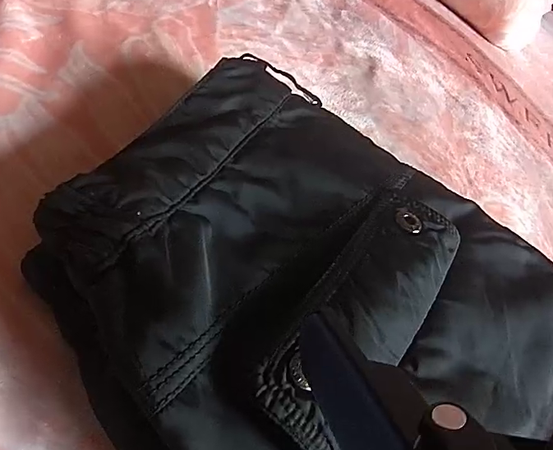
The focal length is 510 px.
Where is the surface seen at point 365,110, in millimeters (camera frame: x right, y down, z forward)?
(63, -75, 336)

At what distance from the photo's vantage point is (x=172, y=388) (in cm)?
12.3

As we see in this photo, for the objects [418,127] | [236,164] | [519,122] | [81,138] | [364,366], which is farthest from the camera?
[519,122]

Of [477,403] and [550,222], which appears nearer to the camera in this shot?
[477,403]

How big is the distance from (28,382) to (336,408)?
0.100m

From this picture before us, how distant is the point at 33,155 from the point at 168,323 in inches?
4.52

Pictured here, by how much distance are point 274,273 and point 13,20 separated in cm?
20.7

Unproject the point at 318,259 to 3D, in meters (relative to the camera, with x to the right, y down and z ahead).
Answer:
(0.015, 0.012, 0.174)

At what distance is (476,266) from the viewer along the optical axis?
0.206m

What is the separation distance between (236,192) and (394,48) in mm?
308

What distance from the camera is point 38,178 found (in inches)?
7.51

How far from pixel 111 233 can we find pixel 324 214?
0.086 metres

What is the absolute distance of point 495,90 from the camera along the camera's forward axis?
0.490 meters

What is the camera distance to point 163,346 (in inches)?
4.99

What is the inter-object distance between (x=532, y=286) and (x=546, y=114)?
1.383ft

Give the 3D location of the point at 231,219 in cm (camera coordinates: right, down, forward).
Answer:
(-1.6, -0.2, 17.7)

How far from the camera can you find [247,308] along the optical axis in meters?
0.156

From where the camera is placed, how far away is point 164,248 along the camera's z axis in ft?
0.468

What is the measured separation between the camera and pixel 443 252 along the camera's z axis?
0.197 m

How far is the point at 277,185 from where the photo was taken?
0.194 m

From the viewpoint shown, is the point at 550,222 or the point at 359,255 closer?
the point at 359,255

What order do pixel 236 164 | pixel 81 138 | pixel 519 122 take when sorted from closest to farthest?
pixel 236 164, pixel 81 138, pixel 519 122
